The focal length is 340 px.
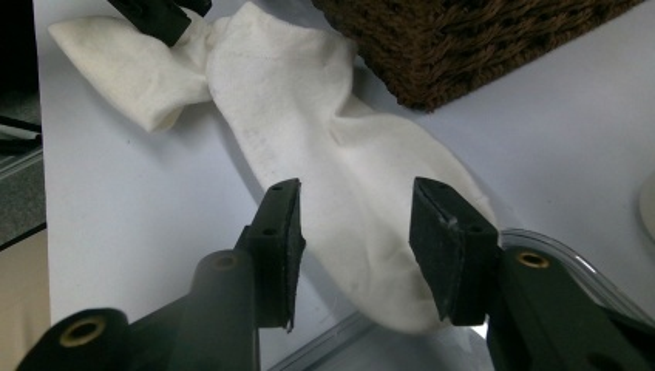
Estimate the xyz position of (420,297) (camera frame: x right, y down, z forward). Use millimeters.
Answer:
(27, 32, 96)

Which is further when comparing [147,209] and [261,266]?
[147,209]

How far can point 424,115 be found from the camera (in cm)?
16.4

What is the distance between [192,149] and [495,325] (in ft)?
0.51

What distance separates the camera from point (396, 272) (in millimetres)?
102

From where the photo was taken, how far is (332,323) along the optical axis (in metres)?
0.12

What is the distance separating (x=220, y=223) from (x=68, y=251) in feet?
0.24

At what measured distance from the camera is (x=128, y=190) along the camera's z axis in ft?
0.55

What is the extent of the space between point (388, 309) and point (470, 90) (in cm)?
11.7

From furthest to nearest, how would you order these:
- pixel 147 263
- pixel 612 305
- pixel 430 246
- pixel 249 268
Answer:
pixel 147 263 → pixel 612 305 → pixel 430 246 → pixel 249 268

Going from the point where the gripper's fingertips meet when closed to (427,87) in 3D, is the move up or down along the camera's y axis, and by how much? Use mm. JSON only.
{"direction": "up", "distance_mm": 50}

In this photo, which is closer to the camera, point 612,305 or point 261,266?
point 261,266

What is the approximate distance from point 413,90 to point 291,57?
60mm

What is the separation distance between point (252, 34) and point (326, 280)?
122 millimetres

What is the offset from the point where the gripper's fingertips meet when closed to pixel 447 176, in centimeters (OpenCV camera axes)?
(3.5, -0.9, 1.1)

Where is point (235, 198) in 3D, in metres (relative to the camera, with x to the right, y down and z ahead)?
(-0.042, 0.006, 0.156)

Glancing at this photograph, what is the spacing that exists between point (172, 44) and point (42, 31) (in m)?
0.18

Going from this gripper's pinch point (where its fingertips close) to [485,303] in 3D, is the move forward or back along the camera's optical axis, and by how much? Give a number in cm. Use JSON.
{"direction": "back", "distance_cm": 4.1}

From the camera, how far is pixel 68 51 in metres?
0.17

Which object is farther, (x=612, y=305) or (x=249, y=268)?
(x=612, y=305)

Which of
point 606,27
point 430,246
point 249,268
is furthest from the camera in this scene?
point 606,27

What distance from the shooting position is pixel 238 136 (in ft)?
0.51

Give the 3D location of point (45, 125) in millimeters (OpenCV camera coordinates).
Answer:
(-170, -36, 201)

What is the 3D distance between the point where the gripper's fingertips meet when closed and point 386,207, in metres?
0.02

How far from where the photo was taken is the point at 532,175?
0.14 m

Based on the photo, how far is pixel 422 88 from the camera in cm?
14.9

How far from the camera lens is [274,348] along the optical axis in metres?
0.12
